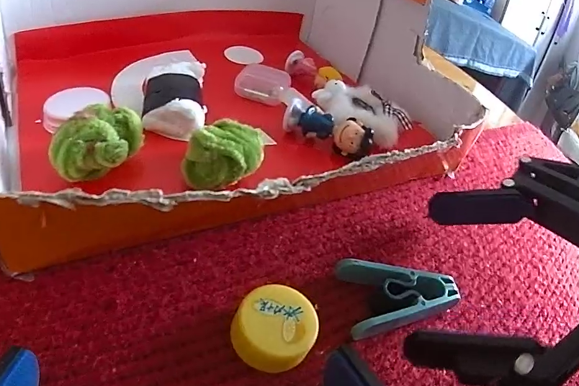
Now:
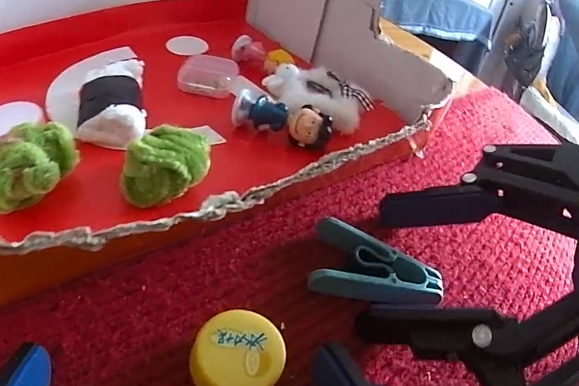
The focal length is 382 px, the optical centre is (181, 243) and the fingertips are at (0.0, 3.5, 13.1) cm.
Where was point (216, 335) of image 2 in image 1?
[258, 303]
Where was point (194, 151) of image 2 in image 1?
[251, 143]
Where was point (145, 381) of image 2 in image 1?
[189, 340]
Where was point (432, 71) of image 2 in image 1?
[468, 98]
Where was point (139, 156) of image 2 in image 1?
[203, 142]
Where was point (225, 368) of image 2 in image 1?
[264, 333]
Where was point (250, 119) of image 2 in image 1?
[299, 126]
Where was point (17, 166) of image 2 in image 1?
[90, 140]
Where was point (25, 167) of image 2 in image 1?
[97, 142]
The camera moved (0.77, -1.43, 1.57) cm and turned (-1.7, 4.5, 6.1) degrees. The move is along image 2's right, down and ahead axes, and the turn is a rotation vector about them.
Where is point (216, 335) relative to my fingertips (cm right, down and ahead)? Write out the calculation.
Same point in image 1: (258, 303)
Lens distortion: small
With the camera's turn undone = (258, 303) rotated by (1.7, -4.5, -6.1) degrees = (232, 284)
Shift in y = 284 − 335 = -51 px
Pixels from centre = 284 − 243 = 41 px
Depth = (focal length × move down − pixels from centre × move ahead) / shift = (382 × (-1.43) − 41 × 1.57) / (-51) = (-546.26 − 64.37) / (-51) = -610.63 / (-51) = 12.0 cm
Right of the camera = (x − centre x) × depth / focal length = (216 − 181) × 12.0 / 382 = 1.1 cm
Down from the camera = (y − centre y) × depth / focal length = (335 − 243) × 12.0 / 382 = 2.9 cm
From the fingertips = (right, down, depth) − fingertips = (1.1, 2.9, 12.0) − (0.0, 3.5, 13.1) = (1.1, -0.6, -1.1) cm
Between the fingers? yes
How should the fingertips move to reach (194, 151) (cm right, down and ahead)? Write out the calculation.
Same point in image 1: (251, 143)
Lens distortion: too large to triangulate
Estimated depth ≈ 14.0 cm
Right of the camera = (x − centre x) × depth / focal length = (194 − 181) × 14.0 / 382 = 0.5 cm
Down from the camera = (y − centre y) × depth / focal length = (151 − 243) × 14.0 / 382 = -3.4 cm
From the fingertips = (right, down, depth) − fingertips = (0.5, -3.4, 14.0) − (0.0, 3.5, 13.1) = (0.5, -6.9, 0.9) cm
Between the fingers? no
